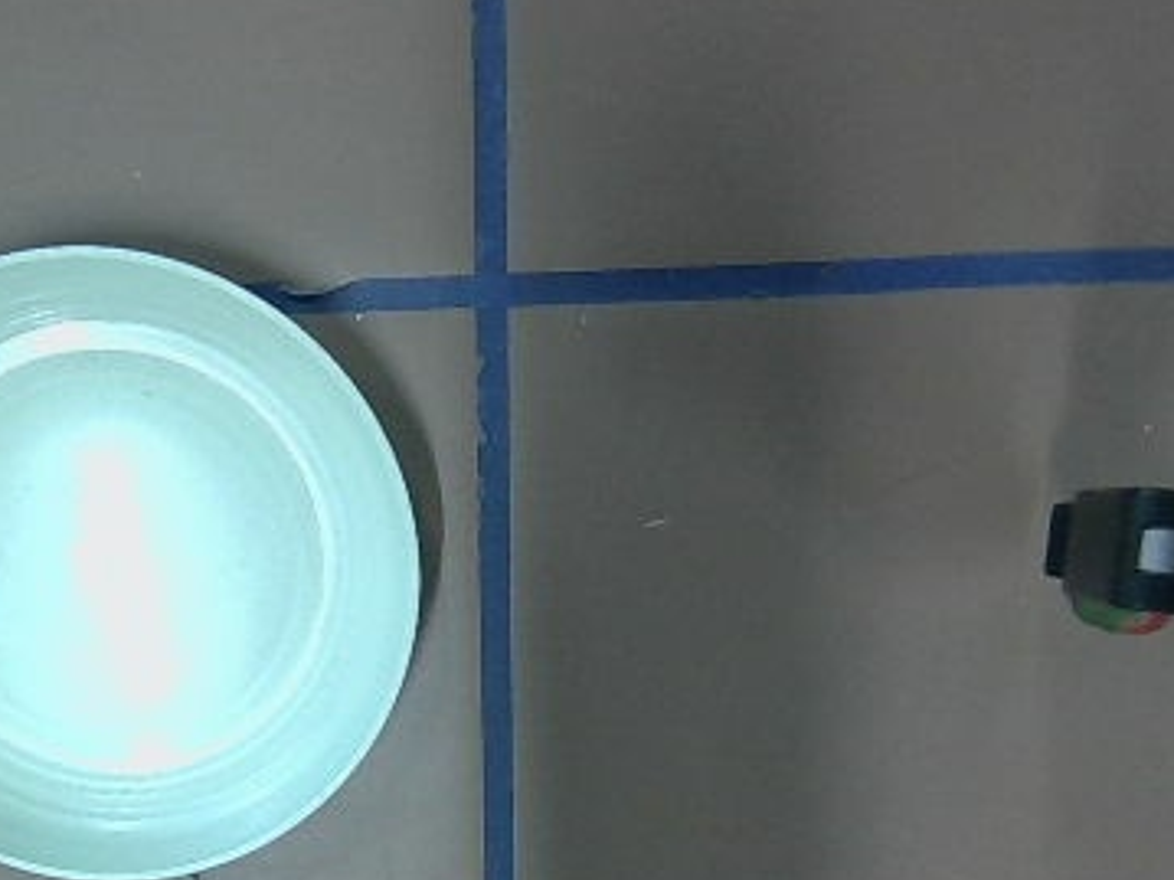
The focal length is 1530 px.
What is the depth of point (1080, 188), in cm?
44.7
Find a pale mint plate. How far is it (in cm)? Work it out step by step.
Position in the image: (99, 525)
Endpoints: (96, 250), (96, 878)
Apparent span = 878 - 250 = 628 px
Actual span ~ 19.5 cm
Distance from the camera = focal length * actual span / apparent span = 1530 * 19.5 / 628 = 47.5 cm
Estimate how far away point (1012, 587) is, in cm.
47.7
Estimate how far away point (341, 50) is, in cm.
44.5
